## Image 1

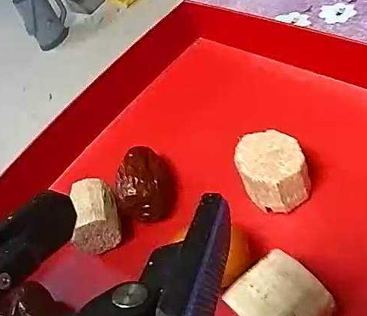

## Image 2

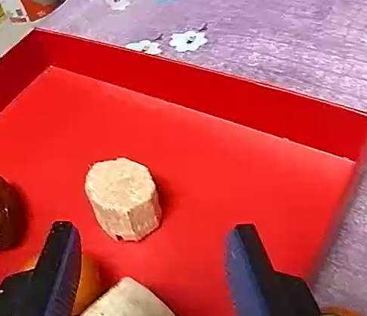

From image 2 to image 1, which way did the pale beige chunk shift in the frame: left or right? Right
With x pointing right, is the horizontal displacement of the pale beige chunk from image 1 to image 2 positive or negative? Negative
